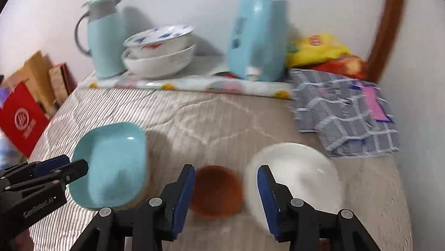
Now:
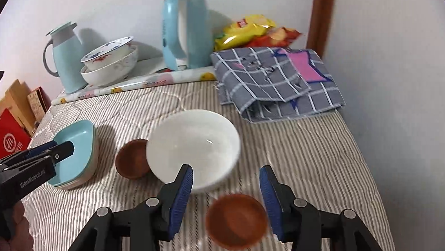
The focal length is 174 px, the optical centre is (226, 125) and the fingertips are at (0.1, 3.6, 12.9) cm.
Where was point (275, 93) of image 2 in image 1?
[350, 128]
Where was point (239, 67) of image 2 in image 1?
[322, 94]
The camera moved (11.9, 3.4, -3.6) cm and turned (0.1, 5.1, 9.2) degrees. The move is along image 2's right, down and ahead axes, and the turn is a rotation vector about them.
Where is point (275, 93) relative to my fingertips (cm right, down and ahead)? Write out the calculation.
Same point in image 1: (350, 128)
Lens distortion: too large to triangulate
Depth ≈ 32.8 cm
Right of the camera ≈ 9.6 cm
Down from the camera ≈ -6.3 cm
Offset = (right, down, depth) - fingertips = (9.6, -6.3, 32.8) - (0.1, 3.6, 12.9) = (9.5, -9.9, 19.9) cm
Between the fingers? no
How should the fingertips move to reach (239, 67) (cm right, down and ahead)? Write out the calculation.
Same point in image 1: (322, 94)
Lens distortion: too large to triangulate
Depth ≈ 34.6 cm
Right of the camera ≈ 2.7 cm
Down from the camera ≈ -11.9 cm
Offset = (right, down, depth) - fingertips = (2.7, -11.9, 34.6) - (0.1, 3.6, 12.9) = (2.6, -15.5, 21.7) cm
Between the fingers? no
